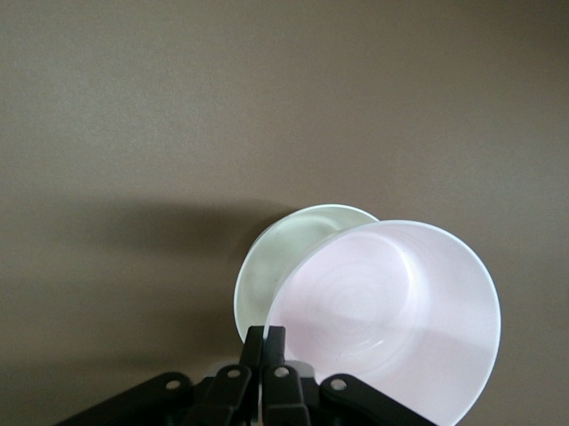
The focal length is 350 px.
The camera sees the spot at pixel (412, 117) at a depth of 26cm.
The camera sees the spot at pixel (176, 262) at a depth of 23cm.
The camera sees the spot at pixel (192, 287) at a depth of 24cm.
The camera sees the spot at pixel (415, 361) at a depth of 19cm.
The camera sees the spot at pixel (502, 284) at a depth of 31cm.
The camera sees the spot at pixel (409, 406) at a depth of 17cm.
